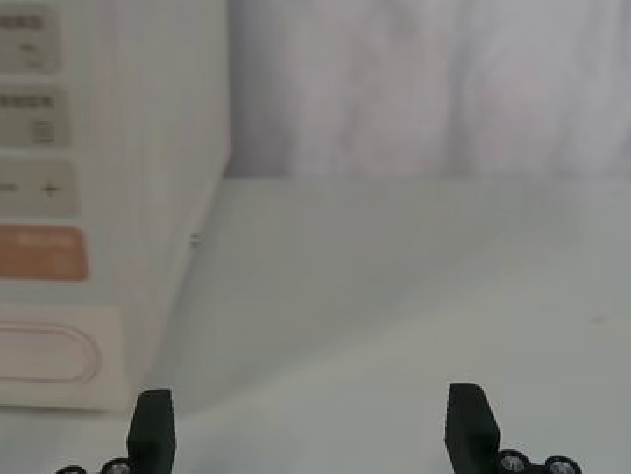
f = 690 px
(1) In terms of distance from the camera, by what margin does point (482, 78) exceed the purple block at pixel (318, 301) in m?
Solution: I can't see the purple block here.
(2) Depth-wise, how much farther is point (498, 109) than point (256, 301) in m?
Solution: 0.203 m
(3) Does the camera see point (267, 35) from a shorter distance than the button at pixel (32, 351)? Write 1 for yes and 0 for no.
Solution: 0
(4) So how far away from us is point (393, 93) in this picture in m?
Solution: 0.581 m
